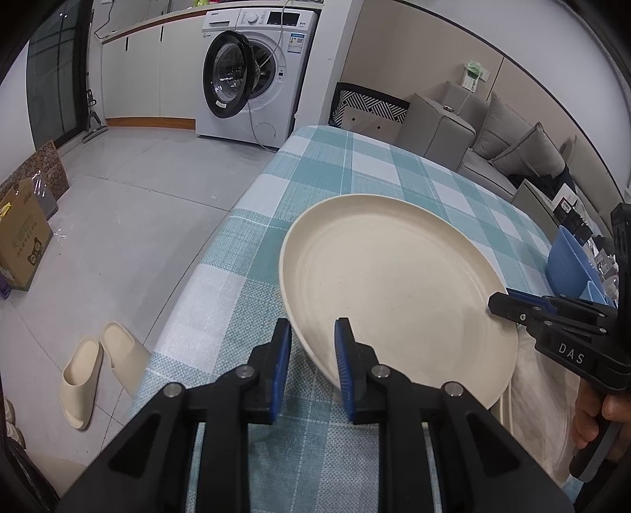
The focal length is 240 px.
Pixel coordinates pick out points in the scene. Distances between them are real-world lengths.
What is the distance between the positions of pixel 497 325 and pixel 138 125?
2254 millimetres

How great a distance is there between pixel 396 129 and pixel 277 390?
186.6cm

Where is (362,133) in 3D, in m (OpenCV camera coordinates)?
(0.362, -0.961, 1.596)

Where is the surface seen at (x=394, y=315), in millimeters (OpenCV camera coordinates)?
(57, 37, 161)

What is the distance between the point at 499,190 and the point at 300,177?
114.3cm

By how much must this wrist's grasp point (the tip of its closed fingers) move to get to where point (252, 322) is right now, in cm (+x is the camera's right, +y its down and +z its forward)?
(-4.0, 0.5, 2.1)

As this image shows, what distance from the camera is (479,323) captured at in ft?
0.534

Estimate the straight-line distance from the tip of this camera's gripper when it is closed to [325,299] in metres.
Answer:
0.027

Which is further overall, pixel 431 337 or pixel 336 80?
pixel 336 80

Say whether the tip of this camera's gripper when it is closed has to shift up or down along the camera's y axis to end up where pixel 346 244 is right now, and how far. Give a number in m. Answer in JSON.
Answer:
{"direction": "up", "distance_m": 0.048}

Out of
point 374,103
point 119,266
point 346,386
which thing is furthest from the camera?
point 374,103

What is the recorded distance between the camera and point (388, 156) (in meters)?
0.403

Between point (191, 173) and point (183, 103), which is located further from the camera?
point (183, 103)

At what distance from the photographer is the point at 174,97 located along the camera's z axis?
1150 millimetres

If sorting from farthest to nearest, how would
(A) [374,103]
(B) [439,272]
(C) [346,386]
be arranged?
(A) [374,103] → (B) [439,272] → (C) [346,386]

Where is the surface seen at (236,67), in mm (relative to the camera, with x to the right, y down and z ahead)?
(-393, -986, 885)

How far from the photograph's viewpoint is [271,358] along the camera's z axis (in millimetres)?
84

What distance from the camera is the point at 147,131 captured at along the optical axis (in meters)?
1.275

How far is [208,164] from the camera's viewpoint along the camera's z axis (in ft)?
3.563

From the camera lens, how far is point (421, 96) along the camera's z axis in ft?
3.688

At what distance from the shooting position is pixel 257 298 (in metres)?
0.164

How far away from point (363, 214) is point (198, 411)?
0.624 ft

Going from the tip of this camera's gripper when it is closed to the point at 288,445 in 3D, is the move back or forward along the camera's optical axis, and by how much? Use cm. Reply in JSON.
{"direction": "back", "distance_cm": 2.4}

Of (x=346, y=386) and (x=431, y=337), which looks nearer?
(x=346, y=386)

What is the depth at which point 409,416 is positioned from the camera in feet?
0.174

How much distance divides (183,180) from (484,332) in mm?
1196

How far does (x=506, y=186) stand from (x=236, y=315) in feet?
4.625
